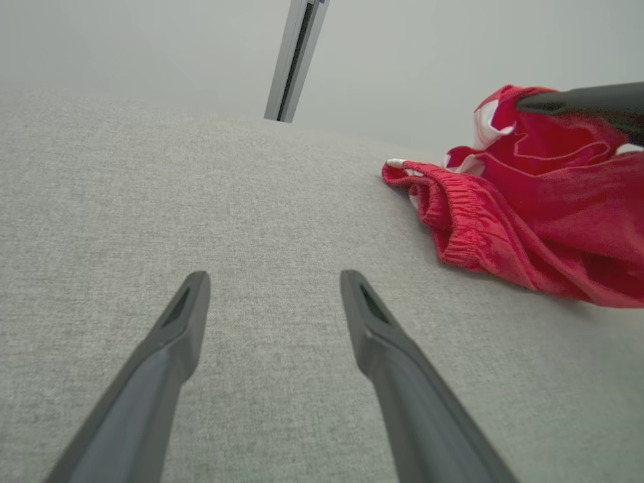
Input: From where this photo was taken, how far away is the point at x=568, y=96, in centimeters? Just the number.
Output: 22.1
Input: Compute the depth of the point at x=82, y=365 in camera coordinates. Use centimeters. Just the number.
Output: 11.3
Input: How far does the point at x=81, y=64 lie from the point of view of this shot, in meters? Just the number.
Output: 0.544
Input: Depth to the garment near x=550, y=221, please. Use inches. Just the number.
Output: 9.6
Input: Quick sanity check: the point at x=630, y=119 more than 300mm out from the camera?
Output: No
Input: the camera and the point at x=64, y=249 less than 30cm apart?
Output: Yes
